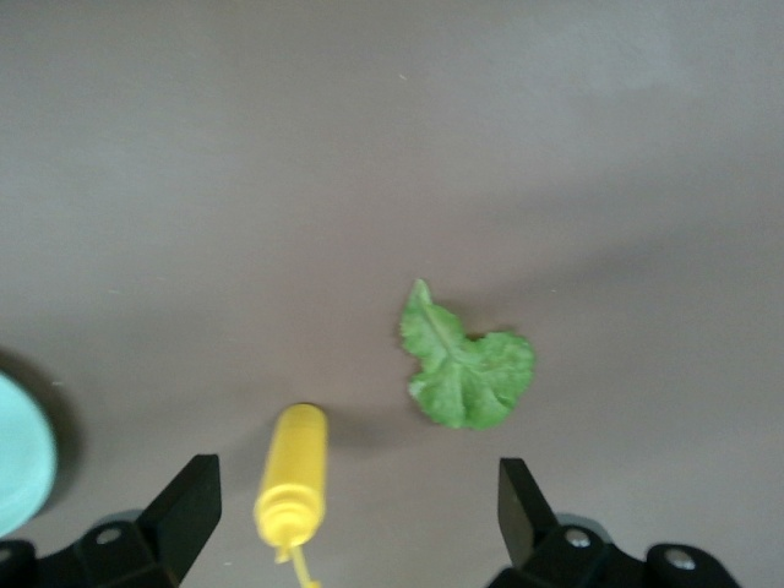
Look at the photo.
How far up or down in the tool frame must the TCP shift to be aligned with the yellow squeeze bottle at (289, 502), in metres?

Shift 0.105 m down.

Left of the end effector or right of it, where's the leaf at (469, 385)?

Right, as far as I can tell.

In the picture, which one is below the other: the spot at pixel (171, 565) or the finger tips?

In the picture, the spot at pixel (171, 565) is below the finger tips.

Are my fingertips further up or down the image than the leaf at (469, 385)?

In the image, the fingertips appear further down.

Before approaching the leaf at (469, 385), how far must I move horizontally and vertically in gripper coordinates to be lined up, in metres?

It's 0.088 m right and 0.064 m down.

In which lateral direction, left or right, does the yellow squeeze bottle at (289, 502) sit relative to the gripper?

I'd say left.

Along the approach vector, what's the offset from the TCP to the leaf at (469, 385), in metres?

0.302 m in the pointing direction.

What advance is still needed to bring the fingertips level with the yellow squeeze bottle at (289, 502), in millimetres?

Around 158 mm forward.

